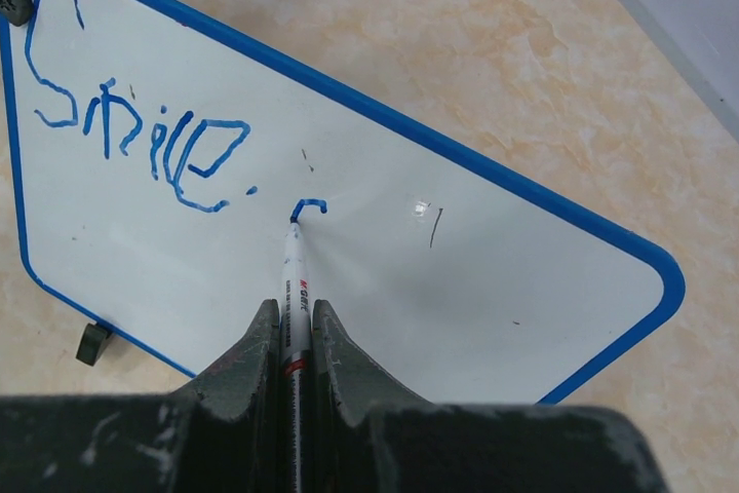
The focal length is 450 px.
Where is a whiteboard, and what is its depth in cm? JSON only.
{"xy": [493, 305], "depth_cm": 18.9}
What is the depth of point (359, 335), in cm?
22.4
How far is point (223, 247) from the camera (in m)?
0.226
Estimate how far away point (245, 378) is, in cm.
8.1
